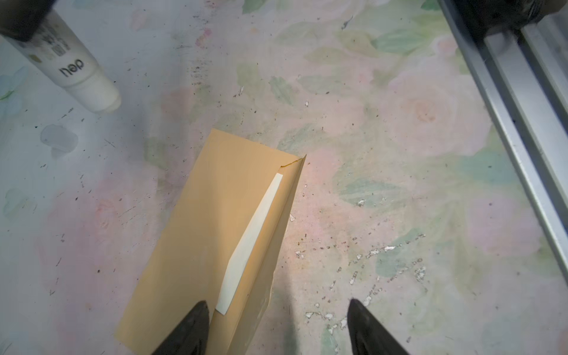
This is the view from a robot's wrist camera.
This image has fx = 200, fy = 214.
From where the picture was taken, the spot at pixel x=98, y=230 is about 230 millimetres away.
Weighing the spot at pixel x=282, y=25 against the spot at pixel x=484, y=300 for camera distance, the nearer is the spot at pixel x=484, y=300.
The distance between the camera and the spot at pixel x=217, y=219 comes out to 203 millimetres.
In camera coordinates, the spot at pixel x=393, y=172 has a depth of 179 millimetres.
The 3D distance between the spot at pixel x=393, y=172 and the spot at pixel x=39, y=97 comes to 506 millimetres.
The camera is separated from the spot at pixel x=152, y=68 by 271 millimetres.
The range from the camera to the spot at pixel x=39, y=97 is 308 millimetres.
